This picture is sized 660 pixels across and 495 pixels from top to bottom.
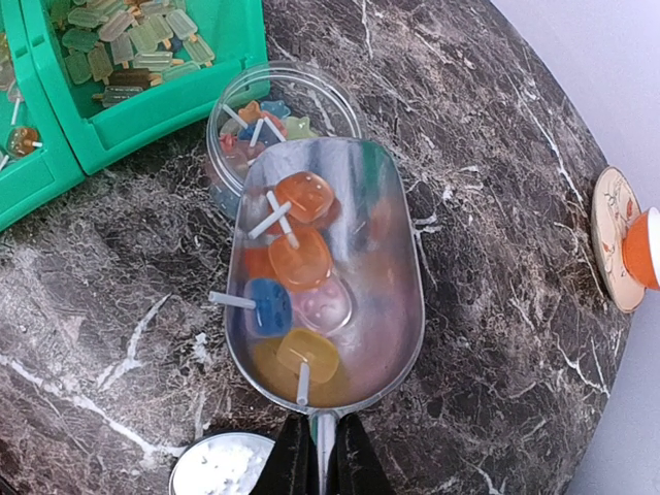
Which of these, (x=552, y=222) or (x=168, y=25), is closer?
(x=168, y=25)

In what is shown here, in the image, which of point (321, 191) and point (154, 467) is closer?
point (321, 191)

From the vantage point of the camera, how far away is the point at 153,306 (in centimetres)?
18.8

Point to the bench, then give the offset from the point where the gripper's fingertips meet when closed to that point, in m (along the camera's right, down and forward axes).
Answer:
(495, 309), offset (0.150, 0.001, 0.183)

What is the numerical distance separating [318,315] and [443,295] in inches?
7.39

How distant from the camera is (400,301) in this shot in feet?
0.318

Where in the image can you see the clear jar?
(220, 113)

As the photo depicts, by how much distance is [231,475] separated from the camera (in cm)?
18.3

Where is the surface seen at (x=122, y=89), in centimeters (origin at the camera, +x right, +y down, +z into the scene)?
(-12.9, -10.4, 19.0)

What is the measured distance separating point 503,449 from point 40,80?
0.427 m

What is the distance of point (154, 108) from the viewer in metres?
0.164

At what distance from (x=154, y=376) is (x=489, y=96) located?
1.264 feet

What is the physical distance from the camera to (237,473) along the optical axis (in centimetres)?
18.5

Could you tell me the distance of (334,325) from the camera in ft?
0.315

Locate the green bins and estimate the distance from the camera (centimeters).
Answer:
[155, 108], 16.4 centimeters

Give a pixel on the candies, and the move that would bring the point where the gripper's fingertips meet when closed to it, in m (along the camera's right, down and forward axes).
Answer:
(299, 258), offset (-0.007, -0.049, 0.012)

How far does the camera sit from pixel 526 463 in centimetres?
27.2

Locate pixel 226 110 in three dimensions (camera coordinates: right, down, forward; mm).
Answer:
(-51, -75, 178)

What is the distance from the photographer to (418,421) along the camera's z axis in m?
0.236

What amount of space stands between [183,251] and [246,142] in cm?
7.3

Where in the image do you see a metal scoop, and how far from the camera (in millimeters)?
(382, 309), 97 millimeters

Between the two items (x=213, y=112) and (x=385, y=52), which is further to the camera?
(x=385, y=52)
